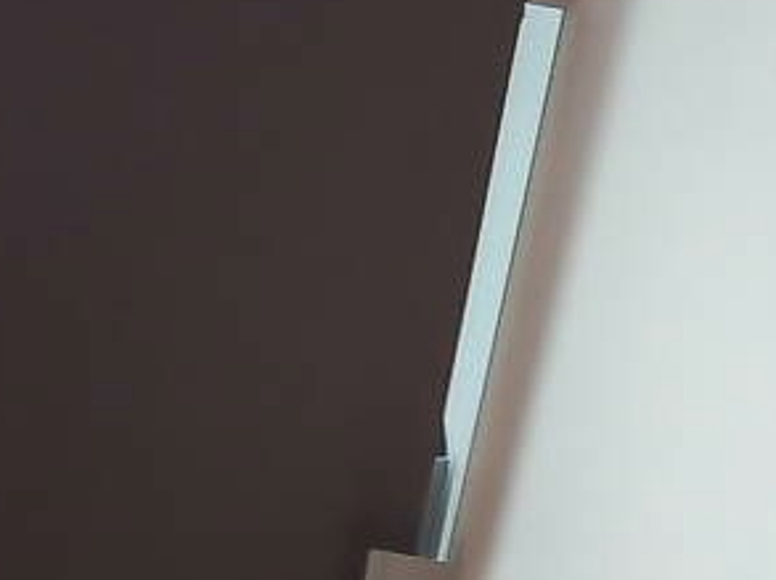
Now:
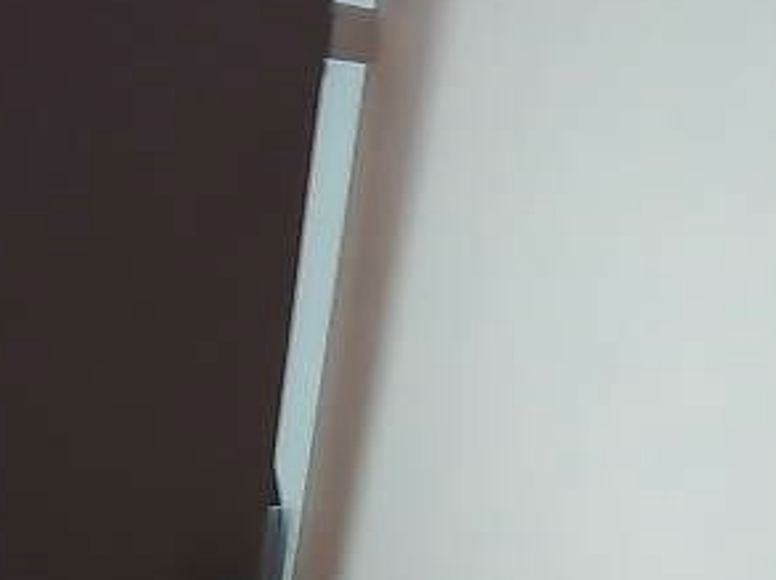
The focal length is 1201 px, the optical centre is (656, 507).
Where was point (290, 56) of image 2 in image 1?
[491, 5]
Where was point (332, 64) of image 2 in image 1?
[530, 12]
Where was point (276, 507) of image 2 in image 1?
[442, 458]
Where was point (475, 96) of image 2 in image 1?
[674, 32]
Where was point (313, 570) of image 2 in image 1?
[473, 519]
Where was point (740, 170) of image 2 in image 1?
out of view
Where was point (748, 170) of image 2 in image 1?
out of view
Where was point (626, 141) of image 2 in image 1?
out of view
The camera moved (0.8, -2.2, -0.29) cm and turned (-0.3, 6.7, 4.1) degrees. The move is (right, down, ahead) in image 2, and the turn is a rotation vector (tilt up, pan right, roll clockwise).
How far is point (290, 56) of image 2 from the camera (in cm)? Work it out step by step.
Match in image 1: (491, 5)
Lens distortion: small
With the camera's turn undone = (491, 5) rotated by (0.3, -6.7, -4.1) degrees = (307, 3)
Parallax in y = 3 - 56 = -53 px
Pixels from centre = 3 - 507 = -504 px
Depth = (focal length · move down - pixels from centre · move ahead) / parallax = (1201 · (-2.2) - (-504) · (-0.29)) / (-53) = (-2642.2 - 146.16) / (-53) = -2788.36 / (-53) = 52.6 cm
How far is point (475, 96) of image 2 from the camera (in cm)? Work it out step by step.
Match in image 1: (674, 32)
Lens distortion: small
With the camera's turn undone = (674, 32) rotated by (0.3, -6.7, -4.1) degrees = (498, 26)
Parallax in y = 26 - 96 = -70 px
Pixels from centre = 26 - 507 = -481 px
Depth = (focal length · move down - pixels from centre · move ahead) / parallax = (1201 · (-2.2) - (-481) · (-0.29)) / (-70) = (-2642.2 - 139.49) / (-70) = -2781.69 / (-70) = 39.7 cm
